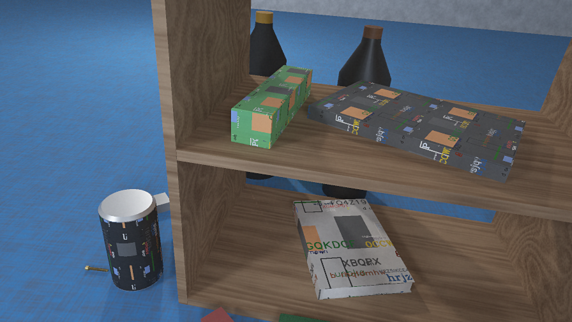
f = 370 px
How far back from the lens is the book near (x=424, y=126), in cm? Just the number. 42.6
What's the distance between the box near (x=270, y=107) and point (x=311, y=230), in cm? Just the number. 25.6
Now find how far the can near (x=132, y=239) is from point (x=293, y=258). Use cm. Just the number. 22.5
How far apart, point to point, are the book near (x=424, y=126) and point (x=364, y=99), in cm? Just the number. 9.5
